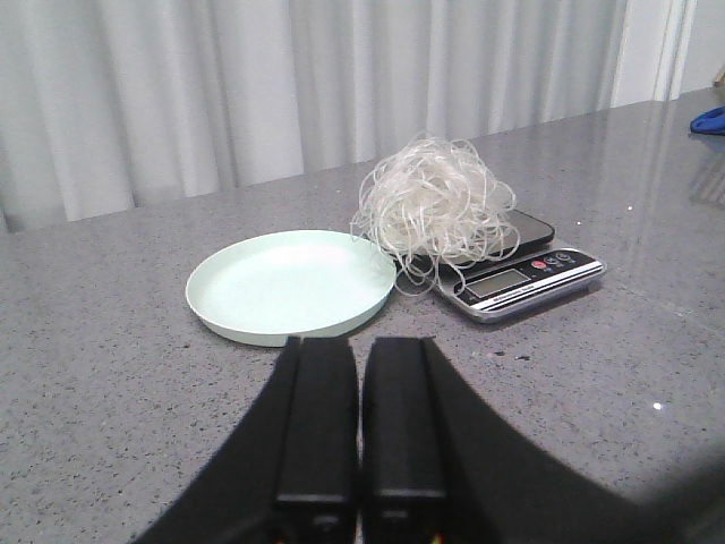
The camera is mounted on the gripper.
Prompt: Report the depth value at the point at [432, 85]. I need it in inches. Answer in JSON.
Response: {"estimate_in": 35.1}

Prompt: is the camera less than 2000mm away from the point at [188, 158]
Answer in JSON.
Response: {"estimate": true}

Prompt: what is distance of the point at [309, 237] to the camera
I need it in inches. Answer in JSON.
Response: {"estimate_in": 22.7}

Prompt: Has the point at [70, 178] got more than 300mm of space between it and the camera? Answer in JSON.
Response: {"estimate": true}

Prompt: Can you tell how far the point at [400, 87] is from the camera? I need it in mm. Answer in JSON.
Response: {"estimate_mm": 881}

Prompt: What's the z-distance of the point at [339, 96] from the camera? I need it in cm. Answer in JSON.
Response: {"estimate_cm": 83.7}

